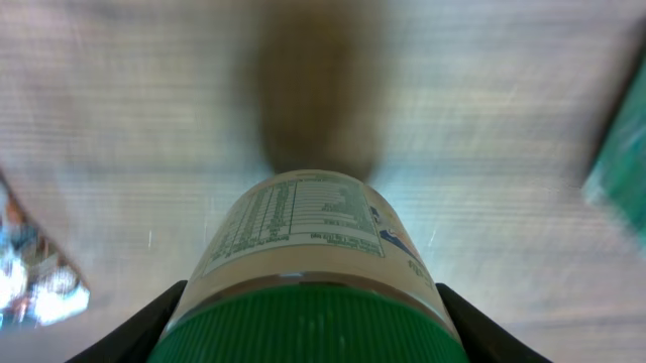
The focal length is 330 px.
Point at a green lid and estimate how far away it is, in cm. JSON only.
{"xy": [297, 323], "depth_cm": 5.6}
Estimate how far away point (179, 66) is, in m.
0.124
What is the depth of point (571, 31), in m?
0.110
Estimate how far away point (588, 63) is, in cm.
11.5
